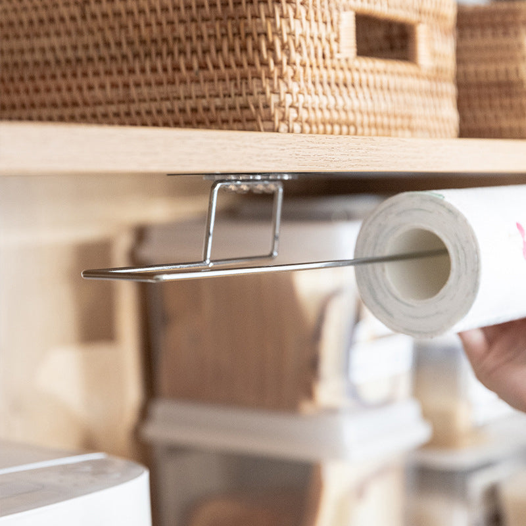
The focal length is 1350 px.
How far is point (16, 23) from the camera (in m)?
0.893
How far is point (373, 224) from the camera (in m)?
0.854
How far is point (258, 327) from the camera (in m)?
1.090
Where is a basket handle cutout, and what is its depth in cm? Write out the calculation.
Location: (382, 39)
Opposite edges: (340, 31), (428, 47)
Size in pixels = sqrt((428 - 340)^2 + (47 - 31)^2) = 89 px
Real size ≈ 6.3 cm
Distance = focal length * real size / size in pixels = 1350 * 6.3 / 89 = 95.6 cm
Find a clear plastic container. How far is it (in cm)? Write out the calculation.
Location: (271, 320)
Opposite edges: (148, 288), (411, 359)
Size in pixels = sqrt((411 - 148)^2 + (359 - 288)^2) = 272 px
Real size ≈ 22.0 cm
Distance = focal length * real size / size in pixels = 1350 * 22.0 / 272 = 109.2 cm
